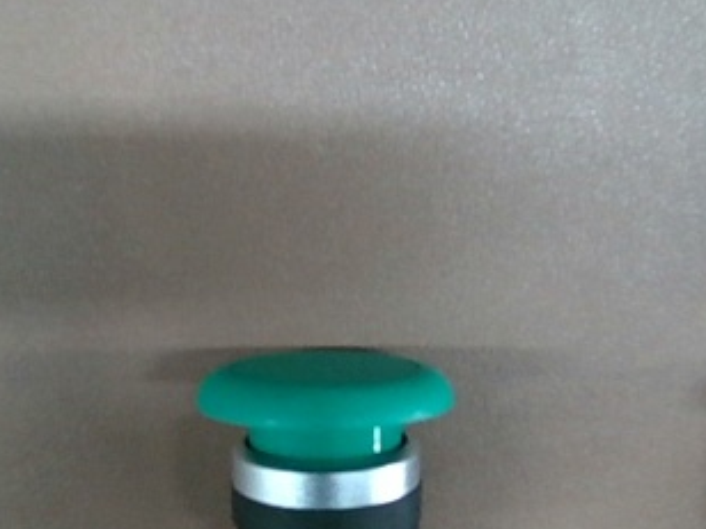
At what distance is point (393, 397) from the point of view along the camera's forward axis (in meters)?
0.127

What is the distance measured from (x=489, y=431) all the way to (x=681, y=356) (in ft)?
0.120

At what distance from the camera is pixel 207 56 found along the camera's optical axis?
0.147 m

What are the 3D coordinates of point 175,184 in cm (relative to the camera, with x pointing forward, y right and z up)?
(15.0, -2.9, 1.3)

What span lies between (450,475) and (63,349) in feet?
0.234

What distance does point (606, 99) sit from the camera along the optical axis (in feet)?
0.485

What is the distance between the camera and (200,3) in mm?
146

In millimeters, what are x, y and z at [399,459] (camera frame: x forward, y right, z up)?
(127, 7, -28)

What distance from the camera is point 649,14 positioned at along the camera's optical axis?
146 millimetres

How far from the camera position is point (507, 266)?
0.152 m

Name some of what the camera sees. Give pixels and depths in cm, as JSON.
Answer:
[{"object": "round green cap", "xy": [324, 390], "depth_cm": 12.6}]

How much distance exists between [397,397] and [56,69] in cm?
7.6

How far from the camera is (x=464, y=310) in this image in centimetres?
15.3

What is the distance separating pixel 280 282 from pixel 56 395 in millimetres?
44

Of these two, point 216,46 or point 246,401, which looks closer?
point 246,401

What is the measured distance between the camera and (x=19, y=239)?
0.151 meters

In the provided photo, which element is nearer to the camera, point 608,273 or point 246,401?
point 246,401
